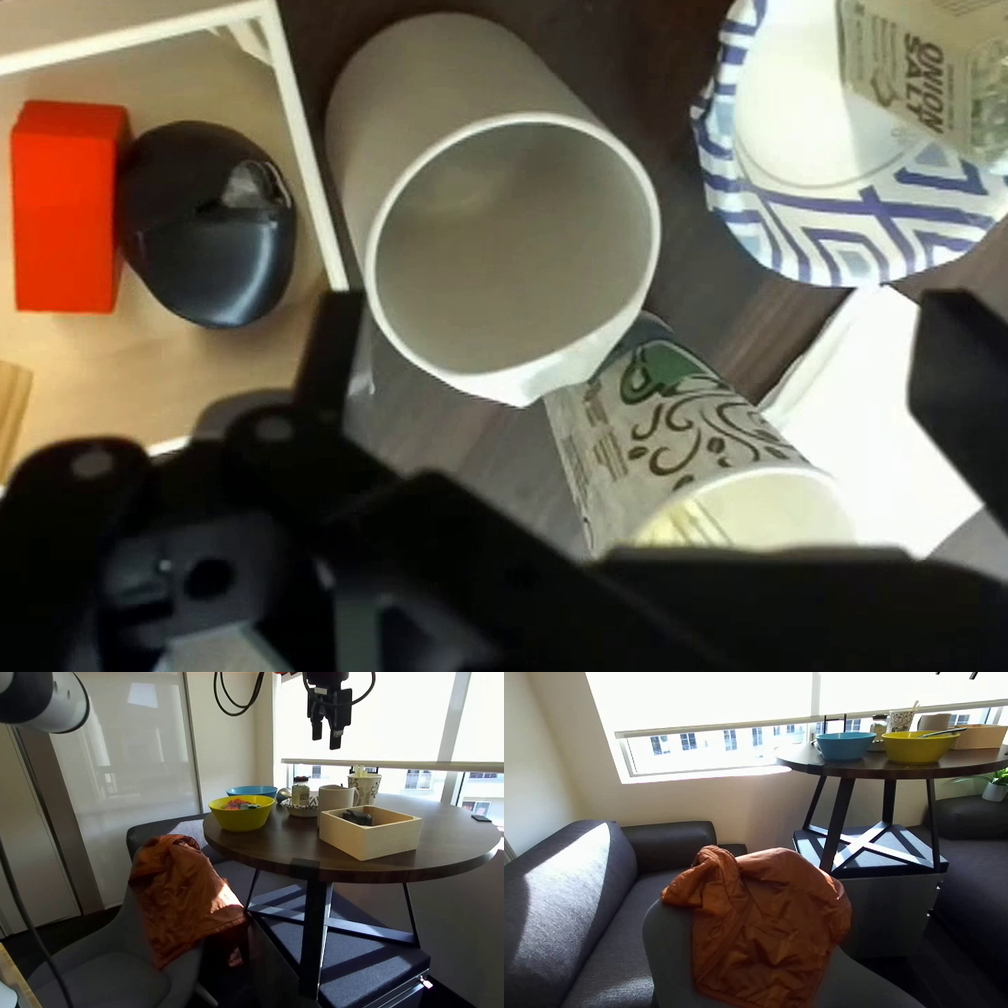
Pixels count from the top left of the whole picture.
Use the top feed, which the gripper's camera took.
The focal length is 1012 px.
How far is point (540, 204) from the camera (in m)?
0.326
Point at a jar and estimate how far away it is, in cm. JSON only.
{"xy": [945, 58], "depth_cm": 30.7}
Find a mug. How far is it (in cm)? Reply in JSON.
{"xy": [462, 71], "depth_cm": 27.4}
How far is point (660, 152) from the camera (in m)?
0.375
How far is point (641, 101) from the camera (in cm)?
36.3
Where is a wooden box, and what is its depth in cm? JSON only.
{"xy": [7, 44], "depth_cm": 25.4}
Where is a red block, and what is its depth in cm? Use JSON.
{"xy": [64, 209], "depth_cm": 29.3}
